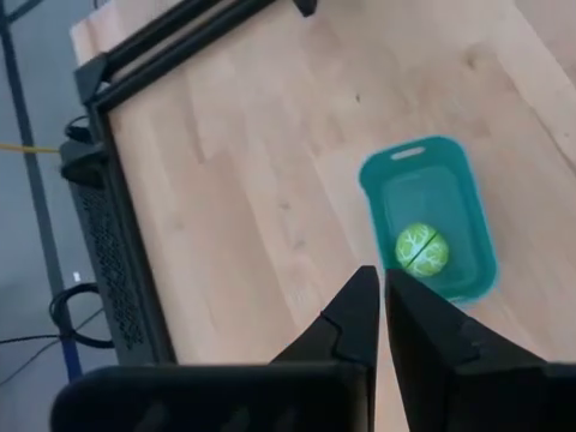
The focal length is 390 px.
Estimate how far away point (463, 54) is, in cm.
42.6
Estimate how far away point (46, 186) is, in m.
1.701
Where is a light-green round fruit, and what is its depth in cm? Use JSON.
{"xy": [423, 246], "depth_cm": 36.0}
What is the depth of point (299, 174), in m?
0.457
